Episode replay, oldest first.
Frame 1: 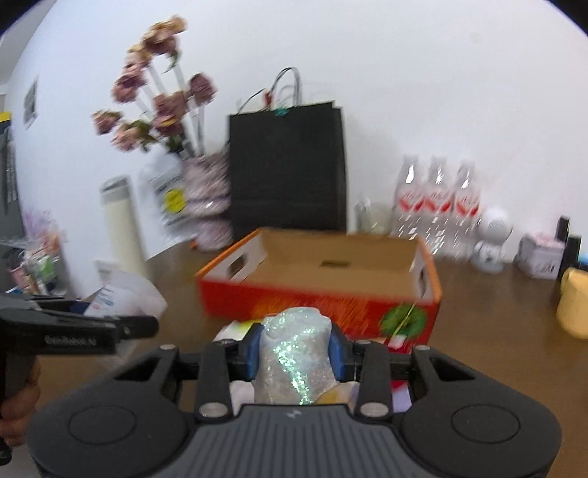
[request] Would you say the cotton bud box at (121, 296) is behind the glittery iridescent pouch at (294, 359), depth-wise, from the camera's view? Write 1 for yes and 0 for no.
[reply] 1
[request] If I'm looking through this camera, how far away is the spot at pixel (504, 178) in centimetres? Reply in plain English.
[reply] The photo places the spot at pixel (504, 178) at a depth of 45.2 centimeters.
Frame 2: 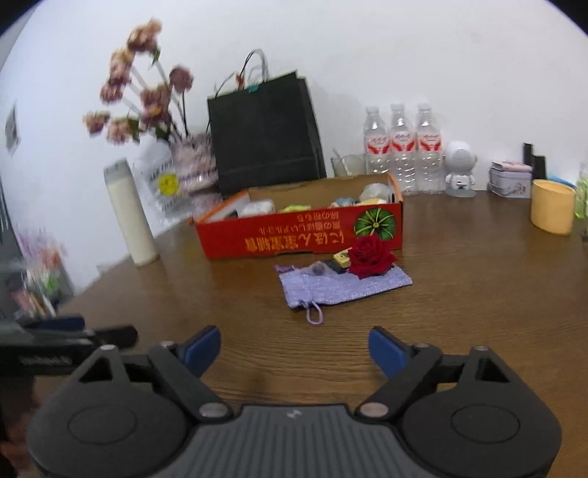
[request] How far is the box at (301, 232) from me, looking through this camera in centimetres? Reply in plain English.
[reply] The photo places the box at (301, 232) at a depth of 38.6 centimeters.
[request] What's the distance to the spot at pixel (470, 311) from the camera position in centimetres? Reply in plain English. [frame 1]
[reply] The estimated depth of the spot at pixel (470, 311) from the camera is 36.4 centimeters.
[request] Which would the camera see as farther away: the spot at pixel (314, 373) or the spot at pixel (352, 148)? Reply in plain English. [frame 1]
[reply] Of the spot at pixel (314, 373) and the spot at pixel (352, 148), the more remote from the camera is the spot at pixel (352, 148).
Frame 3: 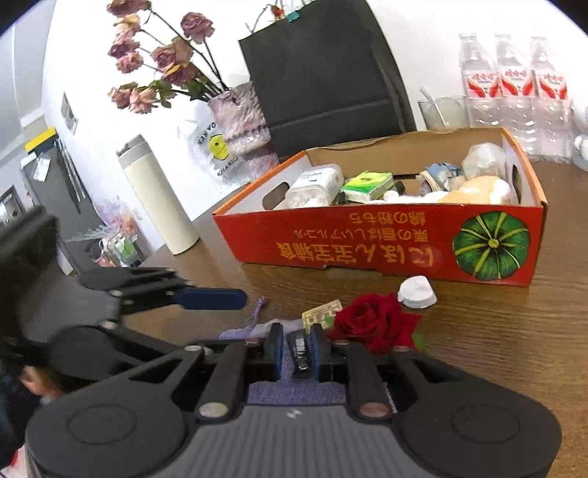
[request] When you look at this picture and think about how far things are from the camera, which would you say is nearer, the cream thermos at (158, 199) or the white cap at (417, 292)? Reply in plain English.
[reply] Comparing how far the cream thermos at (158, 199) and the white cap at (417, 292) are from the camera, the nearer is the white cap.
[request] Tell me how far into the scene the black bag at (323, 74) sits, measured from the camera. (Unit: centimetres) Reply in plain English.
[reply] Looking through the camera, the black bag at (323, 74) is about 35.1 centimeters away.
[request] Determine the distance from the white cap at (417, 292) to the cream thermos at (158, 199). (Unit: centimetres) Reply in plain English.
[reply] The cream thermos at (158, 199) lies at a distance from the white cap at (417, 292) of about 41.4 centimeters.
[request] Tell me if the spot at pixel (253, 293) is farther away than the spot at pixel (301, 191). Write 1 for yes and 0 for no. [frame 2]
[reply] 0
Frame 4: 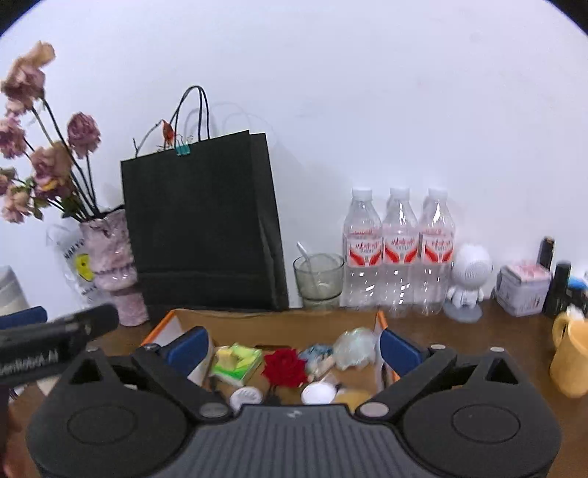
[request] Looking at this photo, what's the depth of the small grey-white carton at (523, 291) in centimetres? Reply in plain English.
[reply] In camera coordinates, the small grey-white carton at (523, 291) has a depth of 37.5 centimeters.
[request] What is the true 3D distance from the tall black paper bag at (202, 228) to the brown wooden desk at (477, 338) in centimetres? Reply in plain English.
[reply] In the real scene, the tall black paper bag at (202, 228) and the brown wooden desk at (477, 338) are separated by 47.3 centimeters, point to point.
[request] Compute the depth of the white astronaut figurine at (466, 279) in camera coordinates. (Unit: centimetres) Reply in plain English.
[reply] From where the picture was taken, the white astronaut figurine at (466, 279) is about 39.8 centimeters away.
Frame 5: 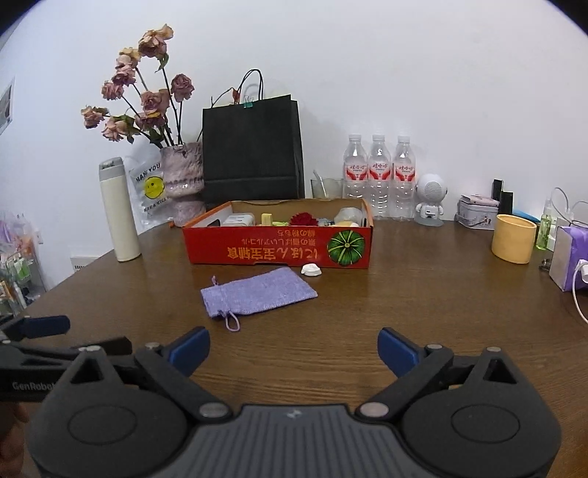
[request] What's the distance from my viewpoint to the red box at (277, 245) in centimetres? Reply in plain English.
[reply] The red box at (277, 245) sits 43.1 centimeters from the camera.
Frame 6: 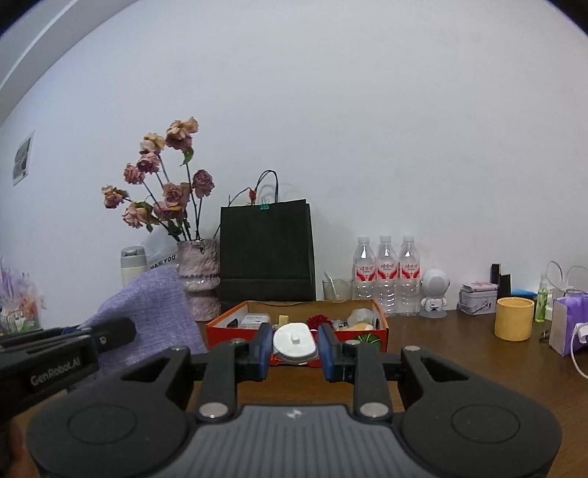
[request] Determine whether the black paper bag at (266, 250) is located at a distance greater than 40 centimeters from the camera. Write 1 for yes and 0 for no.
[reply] 1
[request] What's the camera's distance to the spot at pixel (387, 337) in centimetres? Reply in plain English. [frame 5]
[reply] The depth of the spot at pixel (387, 337) is 12.1 centimeters.
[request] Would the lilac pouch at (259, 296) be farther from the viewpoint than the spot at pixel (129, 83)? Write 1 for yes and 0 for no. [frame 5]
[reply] 0
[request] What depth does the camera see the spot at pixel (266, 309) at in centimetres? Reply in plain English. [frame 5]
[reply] Relative to the camera, the spot at pixel (266, 309) sits at a depth of 33.2 centimeters.
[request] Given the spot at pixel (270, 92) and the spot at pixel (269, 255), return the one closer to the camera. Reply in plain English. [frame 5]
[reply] Of the spot at pixel (269, 255) and the spot at pixel (270, 92), the one nearer the lens is the spot at pixel (269, 255).
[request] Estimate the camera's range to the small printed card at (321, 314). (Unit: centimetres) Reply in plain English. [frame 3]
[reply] In camera coordinates, the small printed card at (321, 314) has a depth of 19.7 centimeters.
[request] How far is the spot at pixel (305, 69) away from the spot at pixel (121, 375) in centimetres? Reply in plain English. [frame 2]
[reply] The distance separating the spot at pixel (305, 69) and the spot at pixel (121, 375) is roughly 71.7 centimeters.
